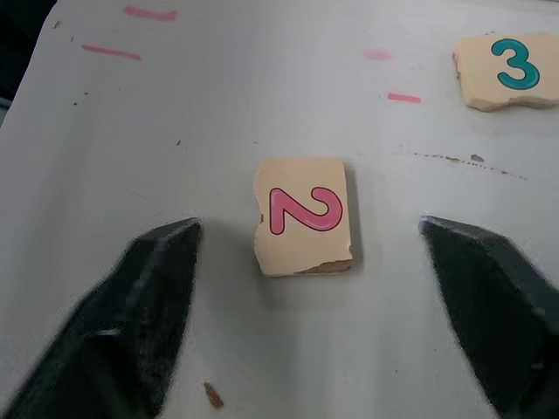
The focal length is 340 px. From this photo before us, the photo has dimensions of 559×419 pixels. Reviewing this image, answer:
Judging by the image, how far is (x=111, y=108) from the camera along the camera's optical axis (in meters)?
0.117

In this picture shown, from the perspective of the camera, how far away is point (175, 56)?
123mm

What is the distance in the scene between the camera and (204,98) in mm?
118

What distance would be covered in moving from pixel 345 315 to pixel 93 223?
0.080 meters

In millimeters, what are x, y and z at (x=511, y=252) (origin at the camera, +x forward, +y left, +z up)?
(71, -49, -10)

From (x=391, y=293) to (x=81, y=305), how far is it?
0.254ft

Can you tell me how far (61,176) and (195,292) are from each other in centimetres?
5.8

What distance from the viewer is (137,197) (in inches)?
4.19

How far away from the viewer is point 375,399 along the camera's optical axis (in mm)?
89

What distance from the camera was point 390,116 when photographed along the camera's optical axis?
0.382ft

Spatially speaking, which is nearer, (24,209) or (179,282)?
(179,282)

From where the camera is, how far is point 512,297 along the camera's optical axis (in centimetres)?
6.5

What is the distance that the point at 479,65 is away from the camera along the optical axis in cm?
11.9

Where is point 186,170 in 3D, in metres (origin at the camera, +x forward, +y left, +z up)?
(0.109, 0.030, 0.012)

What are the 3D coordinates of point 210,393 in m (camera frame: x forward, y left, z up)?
(0.089, 0.018, -0.049)

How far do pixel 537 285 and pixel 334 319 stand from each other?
49 millimetres

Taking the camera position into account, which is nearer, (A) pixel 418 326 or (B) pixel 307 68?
(A) pixel 418 326

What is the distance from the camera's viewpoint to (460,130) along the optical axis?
0.114m

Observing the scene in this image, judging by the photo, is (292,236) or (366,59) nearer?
(292,236)

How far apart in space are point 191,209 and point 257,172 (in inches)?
0.92
